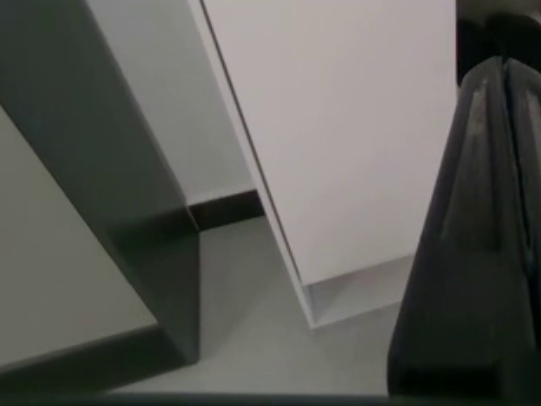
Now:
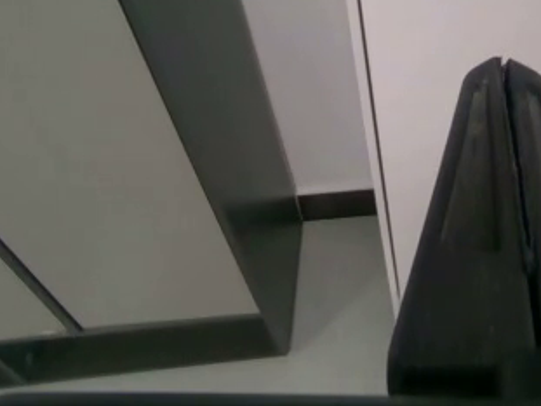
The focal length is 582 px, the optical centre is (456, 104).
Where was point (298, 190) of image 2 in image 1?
[188, 201]
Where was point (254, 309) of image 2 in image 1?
[152, 320]
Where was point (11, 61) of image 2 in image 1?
out of view
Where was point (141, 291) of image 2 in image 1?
[22, 324]
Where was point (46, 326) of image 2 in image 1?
out of view
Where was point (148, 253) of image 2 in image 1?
[22, 280]
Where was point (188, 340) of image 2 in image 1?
[86, 368]
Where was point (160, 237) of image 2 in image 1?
[32, 261]
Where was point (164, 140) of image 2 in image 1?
[15, 155]
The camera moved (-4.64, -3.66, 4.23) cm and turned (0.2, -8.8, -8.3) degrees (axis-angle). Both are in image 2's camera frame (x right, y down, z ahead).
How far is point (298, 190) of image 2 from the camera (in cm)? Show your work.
Same point in image 1: (188, 201)
Lens distortion: small
With the camera's turn undone = (188, 201) rotated by (-0.2, 8.8, 8.3) degrees = (279, 166)
Disparity in y = 166 - 190 = -24 px
Pixels from centre = 166 - 104 = 62 px
Depth = (focal length * move down - pixels from centre * move ahead) / disparity = (582 * (-3.66) - 62 * 4.23) / (-24) = (-2130.12 - 262.26) / (-24) = -2392.38 / (-24) = 99.7 cm
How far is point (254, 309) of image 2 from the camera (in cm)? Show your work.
Same point in image 1: (152, 320)
Lens distortion: small
With the camera's turn undone = (152, 320) rotated by (-0.2, 8.8, 8.3) degrees = (232, 271)
Disparity in y = 271 - 309 = -38 px
Pixels from centre = 271 - 104 = 167 px
Depth = (focal length * move down - pixels from centre * move ahead) / disparity = (582 * (-3.66) - 167 * 4.23) / (-38) = (-2130.12 - 706.41) / (-38) = -2836.53 / (-38) = 74.6 cm
